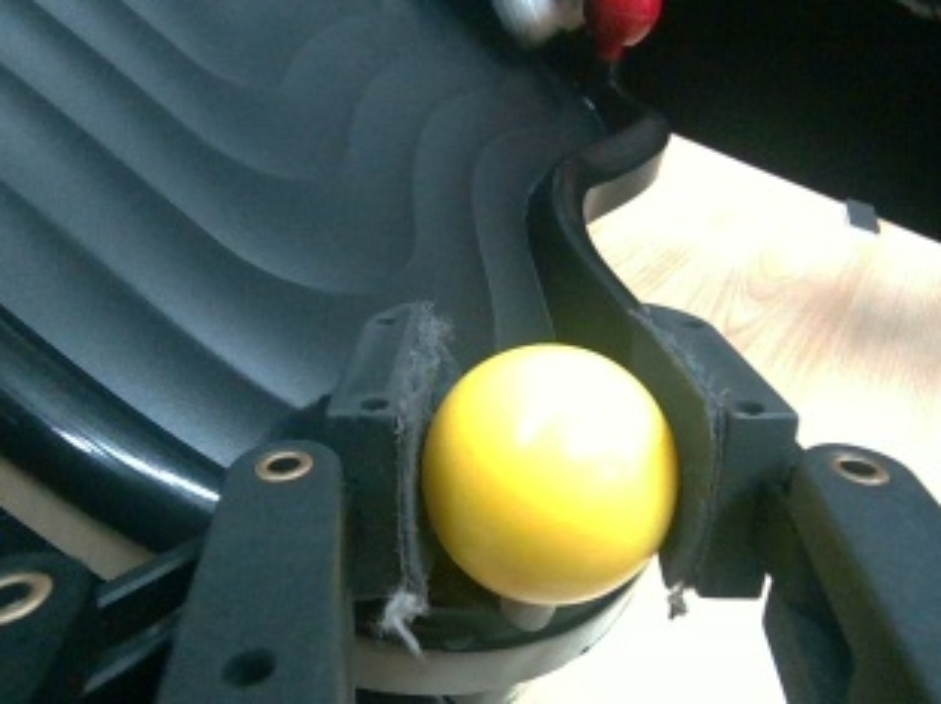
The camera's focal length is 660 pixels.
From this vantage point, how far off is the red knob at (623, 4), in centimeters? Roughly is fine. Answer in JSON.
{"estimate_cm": 28}
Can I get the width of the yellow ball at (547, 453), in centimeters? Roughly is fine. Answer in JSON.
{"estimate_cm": 3}
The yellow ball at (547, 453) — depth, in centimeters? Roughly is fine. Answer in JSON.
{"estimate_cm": 7}
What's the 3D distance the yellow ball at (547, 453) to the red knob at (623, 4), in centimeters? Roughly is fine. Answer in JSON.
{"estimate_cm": 27}
